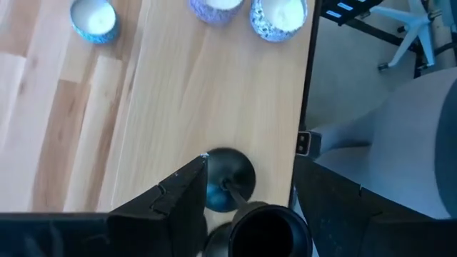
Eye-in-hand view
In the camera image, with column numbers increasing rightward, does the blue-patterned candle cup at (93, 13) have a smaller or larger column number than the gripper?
Smaller

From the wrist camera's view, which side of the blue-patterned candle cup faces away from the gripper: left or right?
Left

